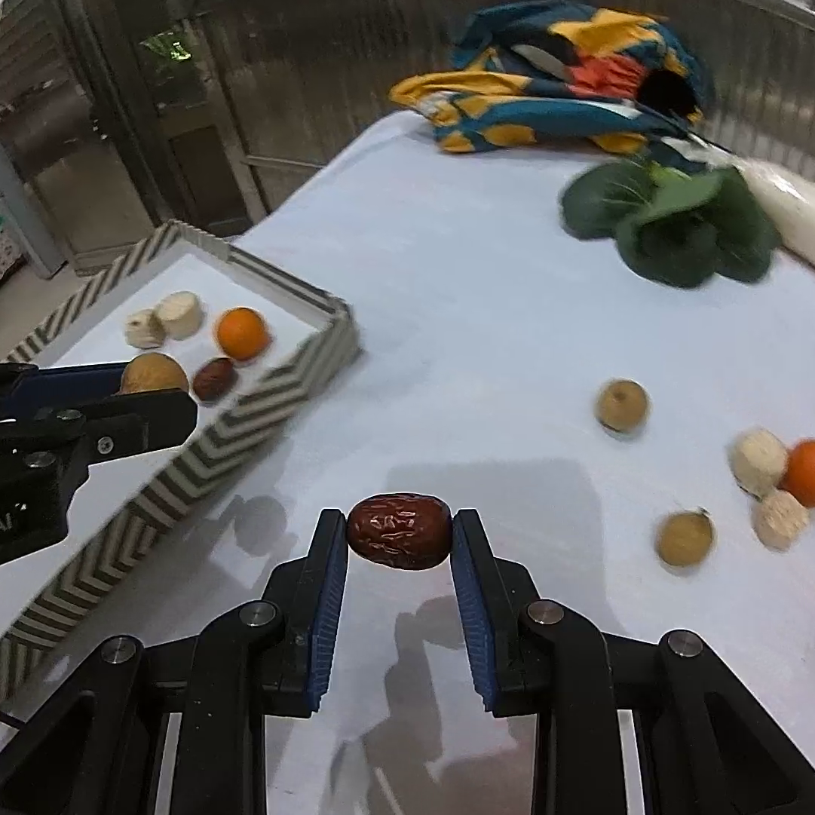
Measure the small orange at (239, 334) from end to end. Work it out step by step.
True size ≈ 3.0 cm
Endpoints: (218, 345), (264, 322)
Apparent size = √((264 - 218)² + (345 - 322)²) = 51 px
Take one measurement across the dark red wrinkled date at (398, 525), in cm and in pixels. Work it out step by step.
True size ≈ 1.9 cm
Endpoints: (398, 493), (398, 568)
Apparent size = 568 - 493 = 75 px
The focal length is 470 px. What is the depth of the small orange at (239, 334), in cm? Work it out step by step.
Distance = focal length · true size / apparent size = 470 · 3.0 / 51 = 27.6 cm
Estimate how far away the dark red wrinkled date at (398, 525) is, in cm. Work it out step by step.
Distance = focal length · true size / apparent size = 470 · 1.9 / 75 = 11.9 cm
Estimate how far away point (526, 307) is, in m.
0.261
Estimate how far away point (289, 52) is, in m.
0.680
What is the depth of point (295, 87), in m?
0.752
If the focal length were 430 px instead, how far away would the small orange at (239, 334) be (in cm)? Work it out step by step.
Distance = focal length · true size / apparent size = 430 · 3.0 / 51 = 25.3 cm
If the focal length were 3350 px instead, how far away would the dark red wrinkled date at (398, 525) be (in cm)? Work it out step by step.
Distance = focal length · true size / apparent size = 3350 · 1.9 / 75 = 84.9 cm
